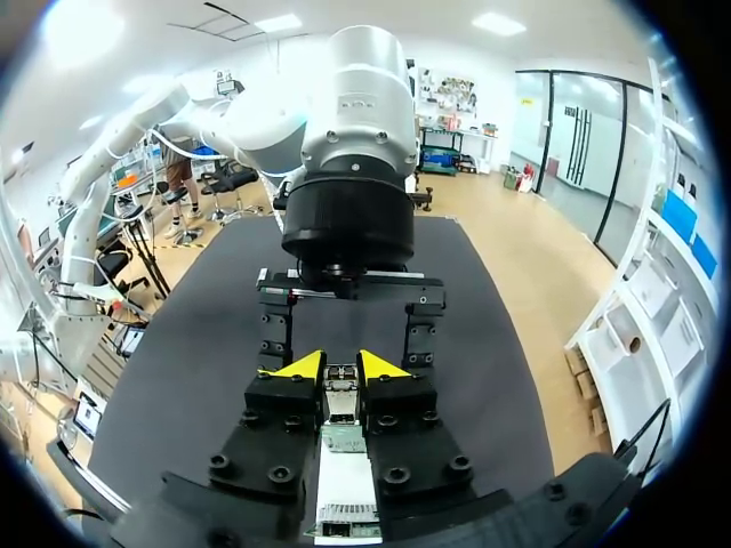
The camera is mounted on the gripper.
**Question:** In this picture, how far from the camera is the point at (x=508, y=99)? Use m. No need to be exact.
**Answer:** 2.8

**Question:** In three-dimensional space, how far apart are the point at (x=505, y=193) and the point at (x=501, y=215)? Use m. No need to be exact.
**Answer:** 0.9

**Question:** Distance from camera to the point at (x=495, y=146): does it exceed 2 metres?
**Answer:** Yes.

